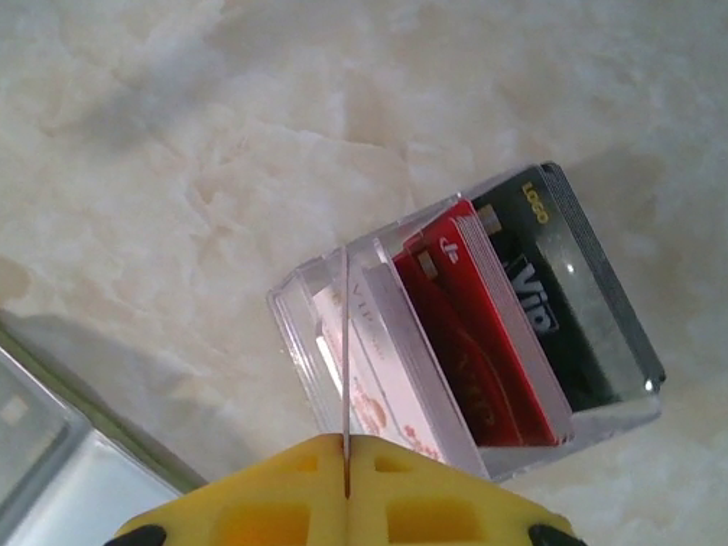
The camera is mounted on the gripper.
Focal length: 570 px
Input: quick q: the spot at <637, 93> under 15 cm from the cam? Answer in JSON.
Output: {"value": false}
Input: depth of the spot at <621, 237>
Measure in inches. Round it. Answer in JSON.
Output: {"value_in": 11}
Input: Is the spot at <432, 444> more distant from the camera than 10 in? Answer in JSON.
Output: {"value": false}
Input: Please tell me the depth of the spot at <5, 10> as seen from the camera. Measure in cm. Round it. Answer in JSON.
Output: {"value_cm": 28}
